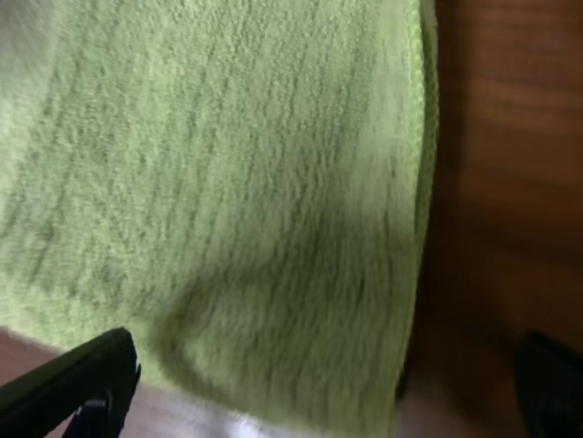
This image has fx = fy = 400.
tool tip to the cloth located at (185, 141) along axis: 4.9 centimeters
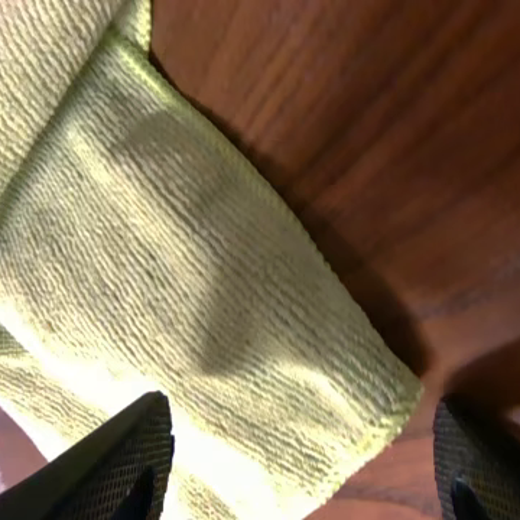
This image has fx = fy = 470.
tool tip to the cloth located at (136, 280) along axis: 3.7 centimeters
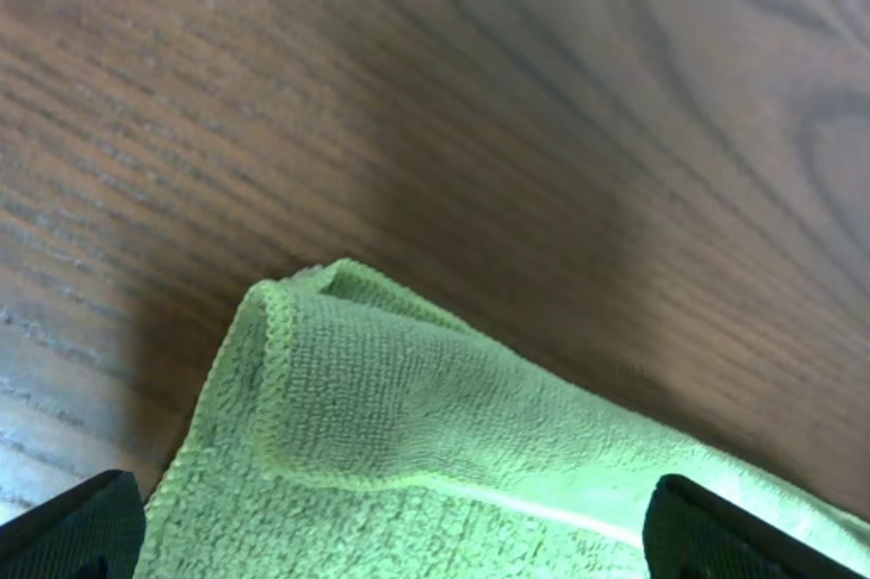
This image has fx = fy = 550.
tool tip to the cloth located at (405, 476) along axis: 3.0 centimeters
